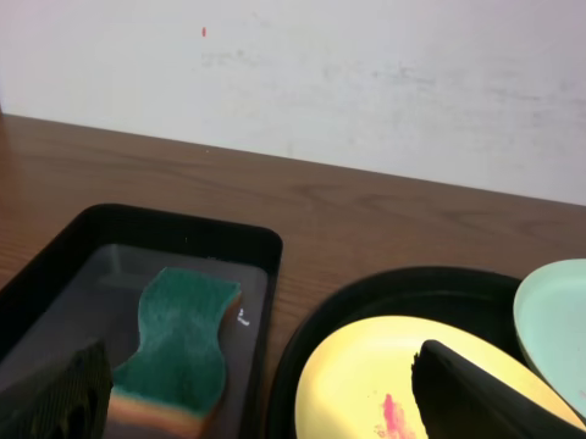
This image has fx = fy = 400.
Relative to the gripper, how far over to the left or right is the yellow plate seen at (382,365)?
Close to 8.8 centimetres to the right.

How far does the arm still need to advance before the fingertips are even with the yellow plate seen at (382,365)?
I'd say 14.3 centimetres.

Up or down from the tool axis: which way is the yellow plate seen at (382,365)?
Move the gripper down.

